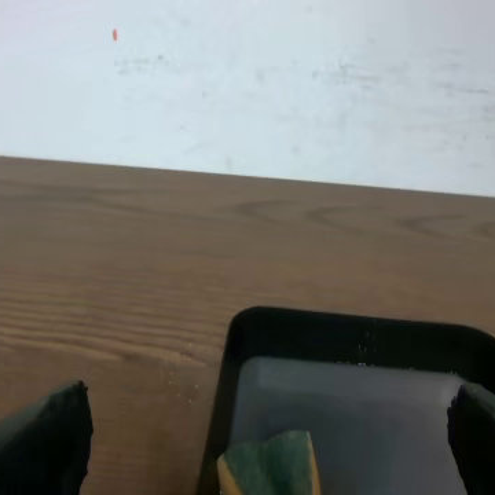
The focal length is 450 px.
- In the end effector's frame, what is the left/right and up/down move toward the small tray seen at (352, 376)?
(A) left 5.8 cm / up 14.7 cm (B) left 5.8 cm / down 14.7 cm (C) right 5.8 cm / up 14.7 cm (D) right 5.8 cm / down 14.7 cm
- (D)
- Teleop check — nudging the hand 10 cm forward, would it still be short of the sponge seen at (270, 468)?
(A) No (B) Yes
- (A)
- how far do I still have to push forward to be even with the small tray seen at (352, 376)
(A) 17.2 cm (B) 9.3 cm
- (A)
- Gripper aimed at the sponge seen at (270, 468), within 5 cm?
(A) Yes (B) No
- (B)
